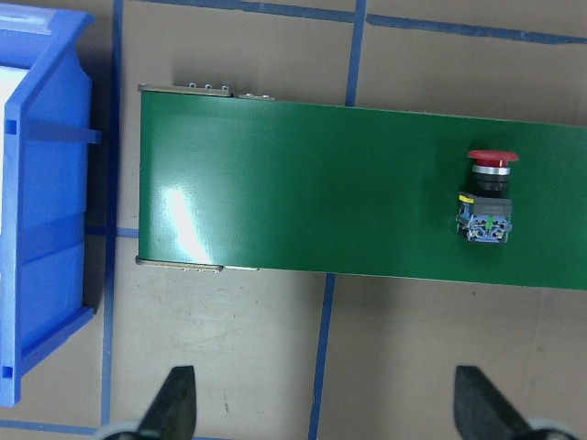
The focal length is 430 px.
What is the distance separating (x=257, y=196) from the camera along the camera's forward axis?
0.378 meters

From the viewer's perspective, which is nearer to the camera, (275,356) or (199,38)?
(199,38)

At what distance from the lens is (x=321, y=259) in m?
0.387

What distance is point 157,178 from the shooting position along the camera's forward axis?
37.4 cm

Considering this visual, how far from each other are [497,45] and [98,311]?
50.3cm

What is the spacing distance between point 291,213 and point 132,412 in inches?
12.15

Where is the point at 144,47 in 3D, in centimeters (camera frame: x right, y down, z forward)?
(-15.1, -17.4, 42.3)

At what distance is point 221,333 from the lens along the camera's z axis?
0.471m

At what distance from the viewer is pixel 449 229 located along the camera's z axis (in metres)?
0.384

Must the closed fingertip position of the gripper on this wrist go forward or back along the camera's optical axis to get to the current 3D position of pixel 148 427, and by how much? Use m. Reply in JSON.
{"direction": "back", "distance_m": 0.050}

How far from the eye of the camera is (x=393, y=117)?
36.8 centimetres

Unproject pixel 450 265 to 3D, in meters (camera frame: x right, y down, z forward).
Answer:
(0.141, 0.040, 0.389)

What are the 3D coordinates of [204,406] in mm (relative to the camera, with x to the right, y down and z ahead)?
(-104, 211, 484)

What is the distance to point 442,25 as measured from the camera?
42.4cm

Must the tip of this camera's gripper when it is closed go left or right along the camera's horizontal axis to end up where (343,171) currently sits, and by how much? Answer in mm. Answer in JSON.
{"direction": "right", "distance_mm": 30}

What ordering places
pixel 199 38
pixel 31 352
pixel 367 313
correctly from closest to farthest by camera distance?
1. pixel 31 352
2. pixel 199 38
3. pixel 367 313

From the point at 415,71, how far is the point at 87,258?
0.394 metres

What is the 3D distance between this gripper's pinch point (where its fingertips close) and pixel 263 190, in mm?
237

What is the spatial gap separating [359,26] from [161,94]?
8.15 inches

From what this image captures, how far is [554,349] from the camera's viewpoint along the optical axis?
0.481m

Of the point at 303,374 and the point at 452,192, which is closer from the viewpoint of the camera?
the point at 452,192

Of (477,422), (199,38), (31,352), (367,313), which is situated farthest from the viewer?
(367,313)

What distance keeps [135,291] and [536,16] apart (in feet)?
1.651

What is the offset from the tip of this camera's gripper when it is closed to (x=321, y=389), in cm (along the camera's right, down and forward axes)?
(1.7, 13.3, 32.3)

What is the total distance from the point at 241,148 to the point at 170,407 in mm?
279

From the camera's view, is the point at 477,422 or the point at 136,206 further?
the point at 136,206

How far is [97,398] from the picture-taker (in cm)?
48.1
